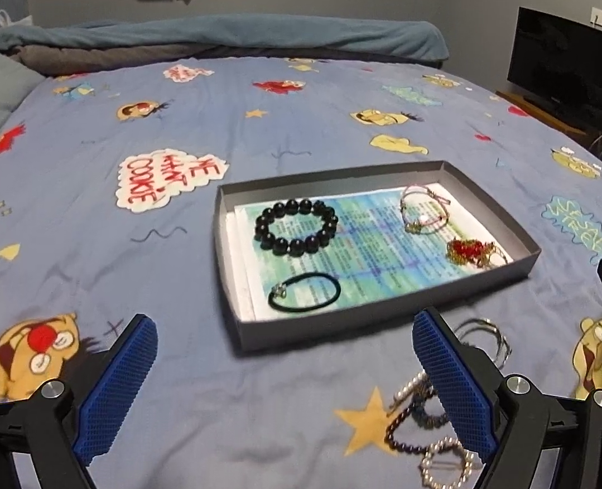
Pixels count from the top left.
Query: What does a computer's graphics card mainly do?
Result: Renders images for the display
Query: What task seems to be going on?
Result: Sorting bracelets into a box
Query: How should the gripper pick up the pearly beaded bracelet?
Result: Gently, without pulling on the string
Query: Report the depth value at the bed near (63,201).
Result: approximately 35.5 centimeters
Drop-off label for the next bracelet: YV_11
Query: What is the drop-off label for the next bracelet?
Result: YV_11
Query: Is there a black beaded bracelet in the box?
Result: Yes, a black beaded bracelet is in the box.
